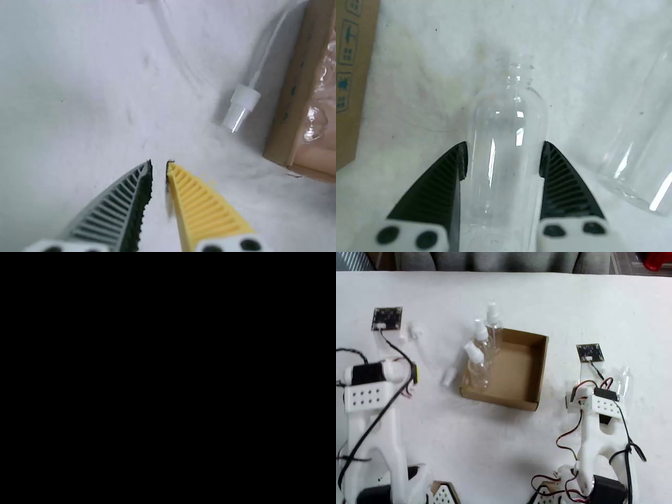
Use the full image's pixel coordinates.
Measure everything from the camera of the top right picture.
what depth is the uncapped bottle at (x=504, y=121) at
14.4 centimeters
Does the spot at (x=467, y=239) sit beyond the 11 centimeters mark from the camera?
yes
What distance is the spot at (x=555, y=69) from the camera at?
13.7 centimeters
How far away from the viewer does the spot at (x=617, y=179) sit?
15.2 centimeters
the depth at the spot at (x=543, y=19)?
12.9 centimeters
